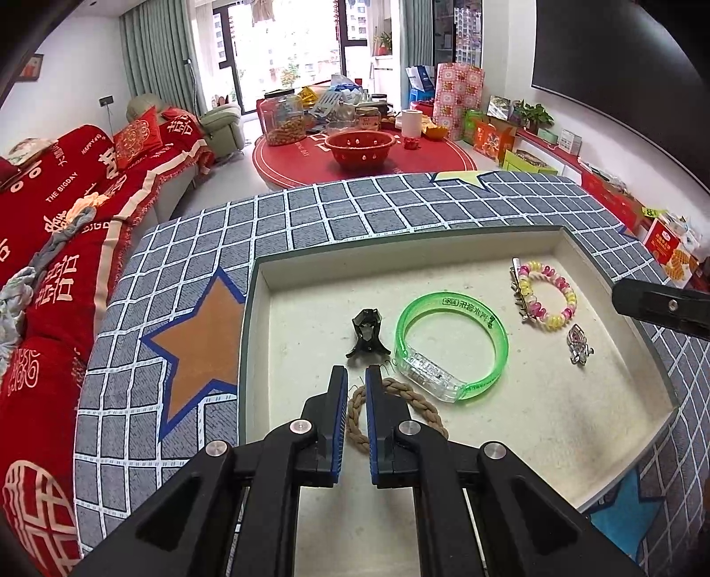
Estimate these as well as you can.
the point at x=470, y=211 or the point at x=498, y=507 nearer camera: point at x=498, y=507
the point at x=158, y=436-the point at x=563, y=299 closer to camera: point at x=158, y=436
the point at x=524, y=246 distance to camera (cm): 22
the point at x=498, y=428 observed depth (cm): 13
